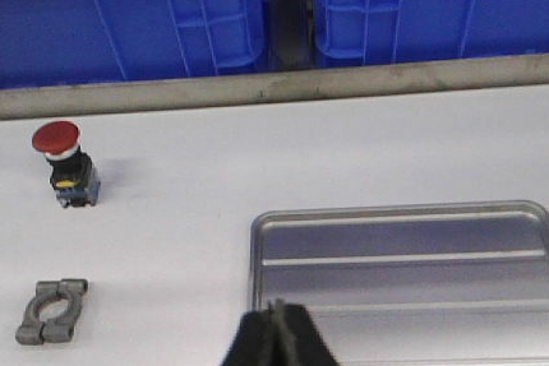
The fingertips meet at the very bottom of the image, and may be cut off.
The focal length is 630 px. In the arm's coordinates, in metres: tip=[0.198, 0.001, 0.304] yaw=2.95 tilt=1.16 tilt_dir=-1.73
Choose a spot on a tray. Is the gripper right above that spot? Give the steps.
Tray: pixel (421, 290)
Going straight down, the gripper lands: below the image
Offset right in the image ≈ 0.081 m
Offset up in the image ≈ 0.217 m
Image right, in the arm's axes = (cos(yaw), sin(yaw)) = (cos(2.95), sin(2.95)) = (-0.982, 0.190)
Image up, in the arm's axes = (-sin(yaw), cos(yaw)) = (-0.190, -0.982)
Move = offset right × image right + offset up × image up = 0.081 × (-0.982, 0.190) + 0.217 × (-0.190, -0.982) = (-0.121, -0.198) m
Goal = tip + move = (0.198, 0.001) + (-0.121, -0.198) = (0.077, -0.197) m
Distance to move = √((-0.121)² + (-0.198)²) = 0.232 m
Lined up (within 0.02 m)? 0.232 ≥ 0.02, so no
